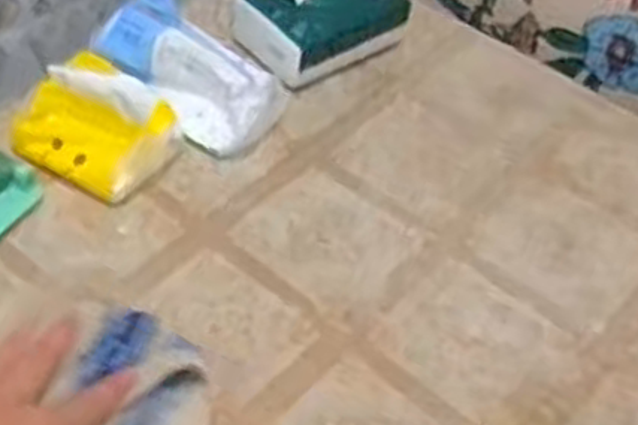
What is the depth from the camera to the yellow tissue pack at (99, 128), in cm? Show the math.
Edge pixels: (34, 89), (157, 172)
True size across the view ≈ 10.8 cm
Apparent size = √((157 - 34)² + (172 - 89)²) = 148 px
Focal length ≈ 1000 px
Depth = focal length · true size / apparent size = 1000 · 10.8 / 148 = 73.0 cm
